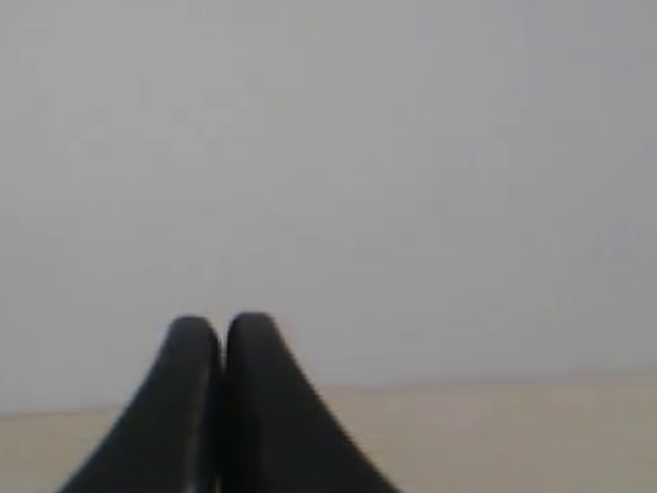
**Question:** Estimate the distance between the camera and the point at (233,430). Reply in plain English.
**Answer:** Roughly 9.8 centimeters.

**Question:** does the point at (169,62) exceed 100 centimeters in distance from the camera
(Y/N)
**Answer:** N

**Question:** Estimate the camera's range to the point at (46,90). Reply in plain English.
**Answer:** About 58.9 centimeters.

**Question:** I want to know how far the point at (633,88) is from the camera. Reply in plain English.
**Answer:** Its depth is about 62.8 centimeters.

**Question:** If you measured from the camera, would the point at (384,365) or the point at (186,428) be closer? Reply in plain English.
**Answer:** The point at (186,428) is closest.

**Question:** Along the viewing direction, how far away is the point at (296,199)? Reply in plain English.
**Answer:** Approximately 64.3 centimeters.

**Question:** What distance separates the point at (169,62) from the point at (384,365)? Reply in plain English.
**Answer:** 27.9 centimeters or so.

